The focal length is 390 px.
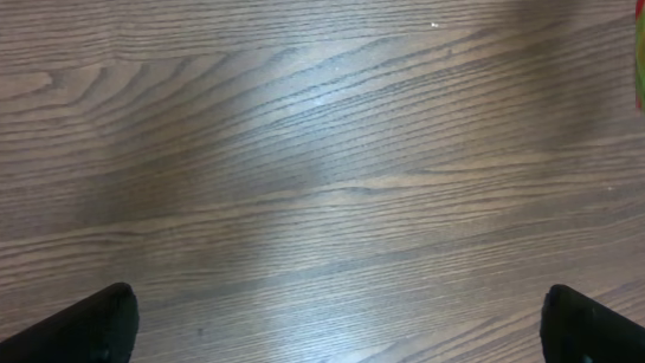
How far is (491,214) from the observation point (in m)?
0.369

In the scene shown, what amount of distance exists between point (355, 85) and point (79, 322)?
28.4 centimetres

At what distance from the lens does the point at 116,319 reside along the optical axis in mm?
90

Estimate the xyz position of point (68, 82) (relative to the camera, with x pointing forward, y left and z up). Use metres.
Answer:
(0.293, 0.193, 0.076)

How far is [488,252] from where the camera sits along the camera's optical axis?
375 mm

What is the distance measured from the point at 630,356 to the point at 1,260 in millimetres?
388

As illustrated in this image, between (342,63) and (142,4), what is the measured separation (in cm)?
16.2

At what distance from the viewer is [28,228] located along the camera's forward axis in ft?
1.000

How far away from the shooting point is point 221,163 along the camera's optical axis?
32.1cm

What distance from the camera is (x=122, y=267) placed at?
0.321 m

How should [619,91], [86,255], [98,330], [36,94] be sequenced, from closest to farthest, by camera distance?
[98,330]
[36,94]
[86,255]
[619,91]

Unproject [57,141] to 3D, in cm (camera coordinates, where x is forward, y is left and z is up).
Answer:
(29.8, 20.4, 3.1)

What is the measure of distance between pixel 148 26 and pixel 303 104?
134 millimetres

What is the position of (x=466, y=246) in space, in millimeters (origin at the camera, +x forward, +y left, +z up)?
(370, -140, -63)

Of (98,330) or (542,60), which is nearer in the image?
(98,330)

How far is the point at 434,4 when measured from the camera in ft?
1.077

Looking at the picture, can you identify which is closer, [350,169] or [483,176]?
[350,169]

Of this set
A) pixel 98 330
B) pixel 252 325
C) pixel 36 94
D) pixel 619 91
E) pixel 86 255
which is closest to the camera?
pixel 98 330

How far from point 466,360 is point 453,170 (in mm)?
197

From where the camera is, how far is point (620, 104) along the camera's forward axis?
0.373 m

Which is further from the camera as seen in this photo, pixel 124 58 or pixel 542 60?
pixel 542 60

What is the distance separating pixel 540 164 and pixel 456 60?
13.5cm

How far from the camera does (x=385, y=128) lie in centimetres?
33.9
